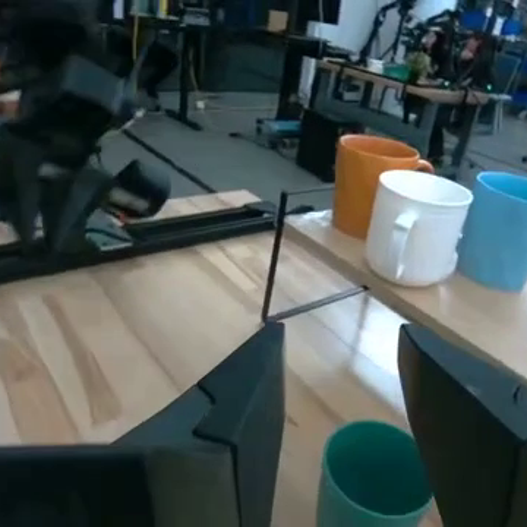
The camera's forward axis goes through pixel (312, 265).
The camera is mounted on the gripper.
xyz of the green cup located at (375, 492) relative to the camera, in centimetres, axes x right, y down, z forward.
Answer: (5.1, 18.1, 37.0)
